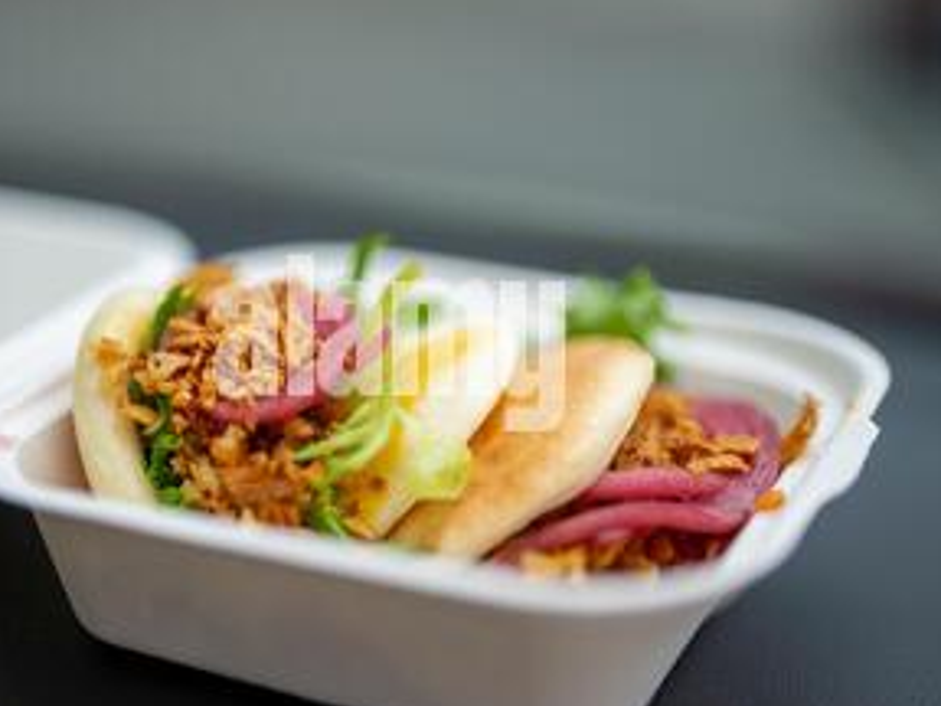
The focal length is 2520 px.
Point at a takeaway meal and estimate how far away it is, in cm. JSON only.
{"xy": [423, 420], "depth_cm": 46.7}
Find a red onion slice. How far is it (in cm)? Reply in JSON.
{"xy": [625, 524], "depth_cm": 45.7}
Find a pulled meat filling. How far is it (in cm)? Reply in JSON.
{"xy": [217, 374], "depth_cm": 47.3}
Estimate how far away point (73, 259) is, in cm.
58.4
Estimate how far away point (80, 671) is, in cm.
48.2
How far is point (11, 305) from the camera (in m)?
0.595
